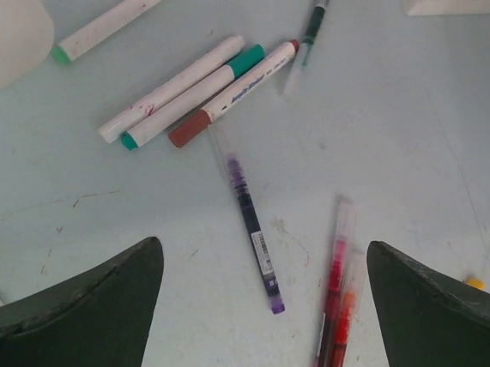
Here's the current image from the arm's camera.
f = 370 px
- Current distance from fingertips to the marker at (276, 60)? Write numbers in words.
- seven inches
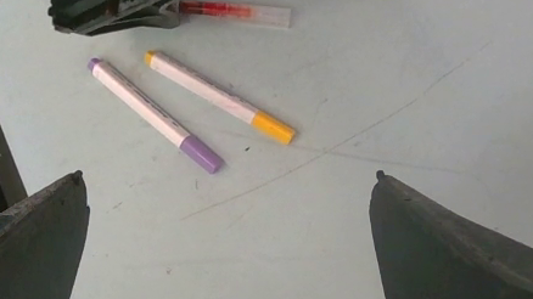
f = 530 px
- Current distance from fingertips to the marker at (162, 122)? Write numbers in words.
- nine inches
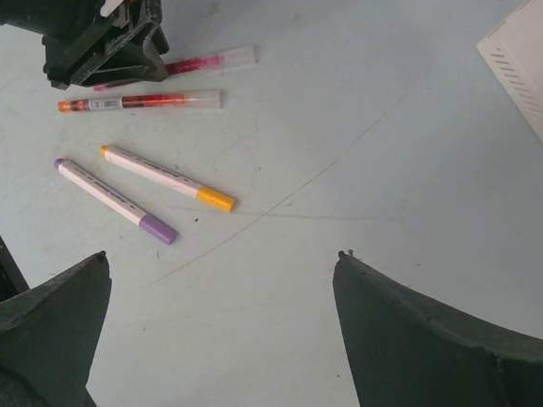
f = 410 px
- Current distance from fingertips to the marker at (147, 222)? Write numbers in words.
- eight inches
